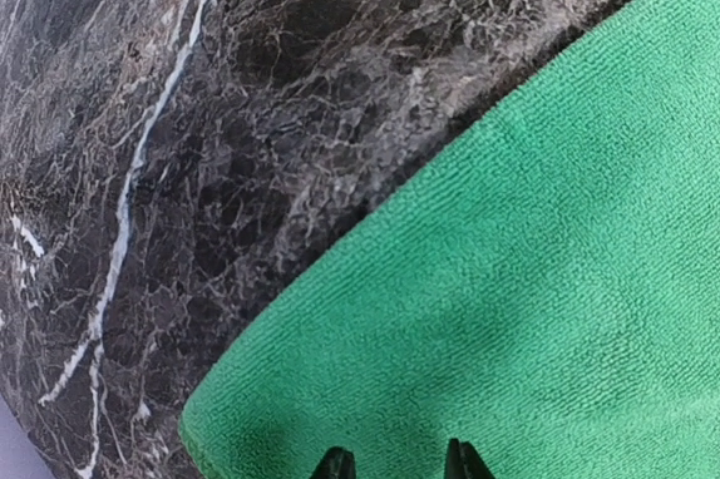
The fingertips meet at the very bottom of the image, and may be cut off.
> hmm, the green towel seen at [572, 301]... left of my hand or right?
right
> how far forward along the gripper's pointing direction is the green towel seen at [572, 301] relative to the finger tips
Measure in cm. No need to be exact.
2
